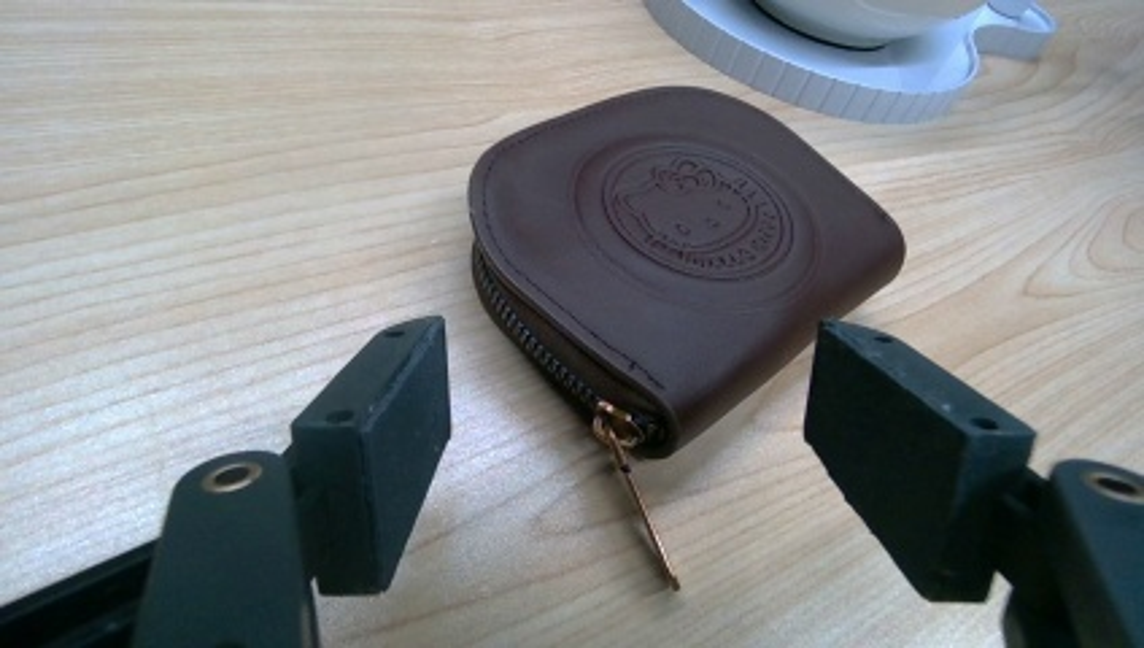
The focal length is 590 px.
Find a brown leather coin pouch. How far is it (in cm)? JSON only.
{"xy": [681, 236], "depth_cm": 13.9}
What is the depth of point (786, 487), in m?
0.137
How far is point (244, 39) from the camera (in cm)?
19.6
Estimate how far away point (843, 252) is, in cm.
14.9
